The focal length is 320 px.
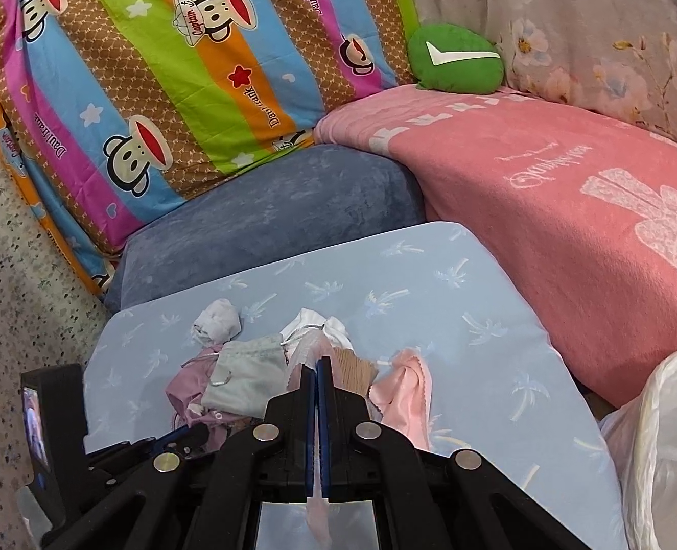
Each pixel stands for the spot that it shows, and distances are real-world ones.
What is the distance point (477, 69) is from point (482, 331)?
39.60 inches

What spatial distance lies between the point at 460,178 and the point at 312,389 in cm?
50.9

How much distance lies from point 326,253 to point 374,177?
299 millimetres

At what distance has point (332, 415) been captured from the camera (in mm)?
88

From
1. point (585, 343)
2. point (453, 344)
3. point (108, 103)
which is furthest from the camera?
point (108, 103)

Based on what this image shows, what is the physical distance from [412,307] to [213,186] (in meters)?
0.747

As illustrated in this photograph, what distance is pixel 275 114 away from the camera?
2.733 ft

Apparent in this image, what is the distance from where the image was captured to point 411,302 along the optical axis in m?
0.348

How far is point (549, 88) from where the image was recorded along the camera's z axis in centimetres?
73.8

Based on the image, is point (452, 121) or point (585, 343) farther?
point (452, 121)

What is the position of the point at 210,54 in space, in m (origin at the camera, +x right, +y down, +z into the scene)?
(-0.320, -0.588, 0.634)

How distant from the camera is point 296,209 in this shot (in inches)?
25.27

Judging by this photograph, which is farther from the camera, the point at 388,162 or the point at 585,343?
the point at 388,162

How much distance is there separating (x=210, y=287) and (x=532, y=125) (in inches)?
30.25

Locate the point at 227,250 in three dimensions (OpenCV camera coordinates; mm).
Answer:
(-214, -48, 584)

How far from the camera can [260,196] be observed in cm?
73.8

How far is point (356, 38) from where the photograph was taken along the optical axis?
80.9cm

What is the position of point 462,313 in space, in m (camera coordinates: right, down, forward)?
(0.132, 0.039, 0.318)

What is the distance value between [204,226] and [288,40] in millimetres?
587

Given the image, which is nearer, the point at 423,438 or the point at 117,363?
the point at 423,438

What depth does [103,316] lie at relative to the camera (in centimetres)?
71.2

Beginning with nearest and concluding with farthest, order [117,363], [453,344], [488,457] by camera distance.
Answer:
[488,457], [453,344], [117,363]

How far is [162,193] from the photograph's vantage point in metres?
0.772
